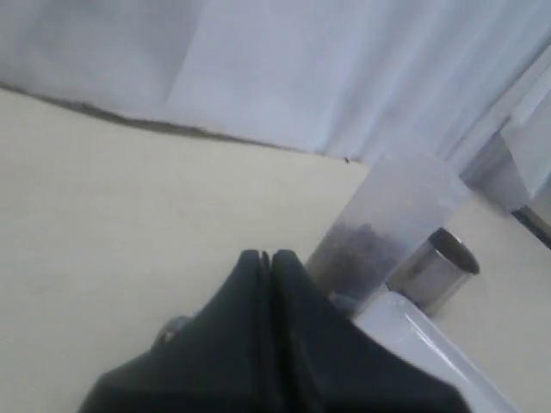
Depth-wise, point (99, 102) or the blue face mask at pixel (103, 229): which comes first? Not found
